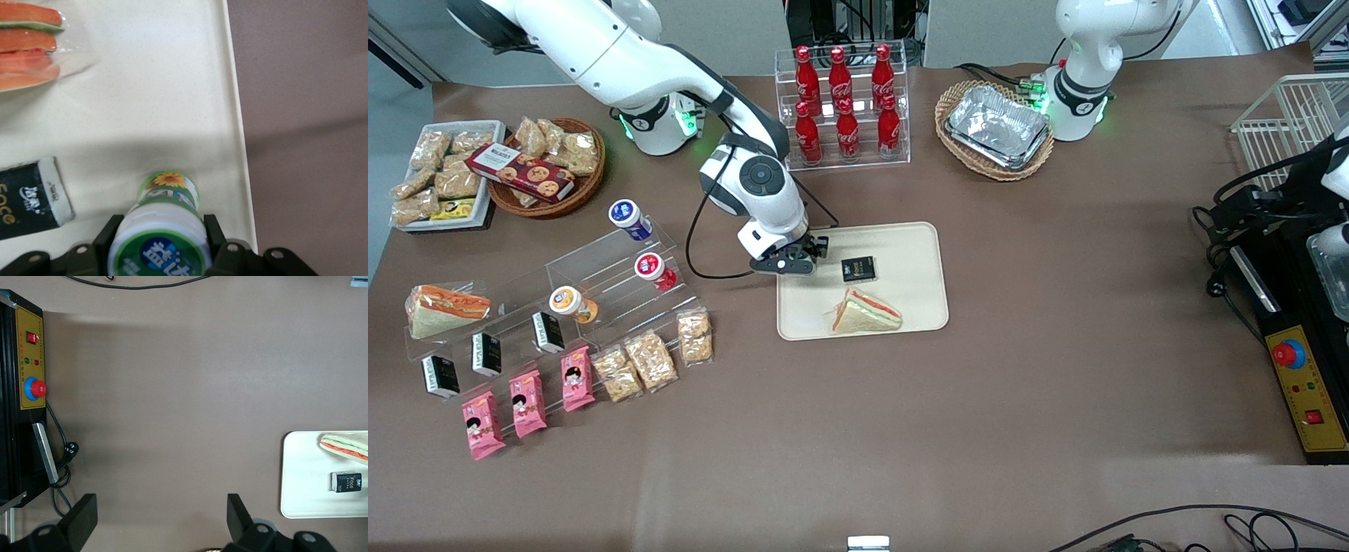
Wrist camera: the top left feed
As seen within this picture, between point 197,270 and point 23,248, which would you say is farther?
point 23,248

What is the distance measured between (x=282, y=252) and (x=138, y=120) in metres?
0.137

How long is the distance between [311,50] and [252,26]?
50 mm

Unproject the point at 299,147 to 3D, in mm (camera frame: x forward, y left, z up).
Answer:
(199, -95, -8)

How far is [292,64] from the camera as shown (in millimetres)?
188

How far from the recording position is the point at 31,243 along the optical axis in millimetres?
211

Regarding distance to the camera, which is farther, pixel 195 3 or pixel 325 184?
pixel 325 184

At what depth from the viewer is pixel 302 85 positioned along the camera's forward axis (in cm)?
19.0

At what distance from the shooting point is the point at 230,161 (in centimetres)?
19.8

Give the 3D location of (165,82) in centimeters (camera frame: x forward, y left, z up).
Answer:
(18.9, 1.4, 4.3)

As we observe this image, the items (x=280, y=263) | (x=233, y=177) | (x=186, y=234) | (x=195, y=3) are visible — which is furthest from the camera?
(x=233, y=177)

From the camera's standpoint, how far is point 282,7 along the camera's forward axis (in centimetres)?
18.1

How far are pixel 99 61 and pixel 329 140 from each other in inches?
7.69

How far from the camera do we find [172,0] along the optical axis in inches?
7.03

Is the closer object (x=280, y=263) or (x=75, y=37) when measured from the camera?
(x=280, y=263)

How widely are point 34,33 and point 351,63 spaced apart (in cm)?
23.4

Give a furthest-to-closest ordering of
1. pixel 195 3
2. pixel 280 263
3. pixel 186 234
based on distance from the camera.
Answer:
pixel 195 3 > pixel 186 234 > pixel 280 263

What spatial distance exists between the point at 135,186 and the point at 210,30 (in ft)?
0.455

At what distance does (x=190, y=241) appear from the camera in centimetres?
11.4

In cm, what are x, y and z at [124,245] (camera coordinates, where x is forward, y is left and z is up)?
(11.3, 2.9, -5.1)

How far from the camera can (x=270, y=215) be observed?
208 millimetres

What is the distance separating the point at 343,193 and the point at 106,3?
0.808 feet

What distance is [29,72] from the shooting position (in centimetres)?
15.9
